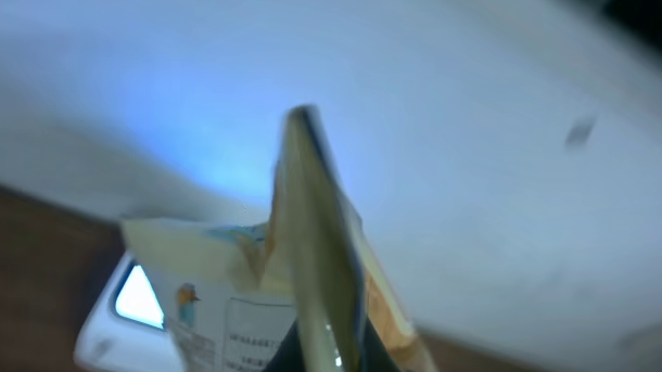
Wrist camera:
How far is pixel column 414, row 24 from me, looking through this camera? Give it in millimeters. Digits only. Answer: 230
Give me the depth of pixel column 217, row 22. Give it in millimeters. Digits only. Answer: 242
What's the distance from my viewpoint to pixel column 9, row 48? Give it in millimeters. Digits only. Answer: 269
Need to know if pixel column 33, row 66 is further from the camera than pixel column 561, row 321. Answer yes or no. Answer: No
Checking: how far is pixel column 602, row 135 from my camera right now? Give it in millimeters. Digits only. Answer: 269
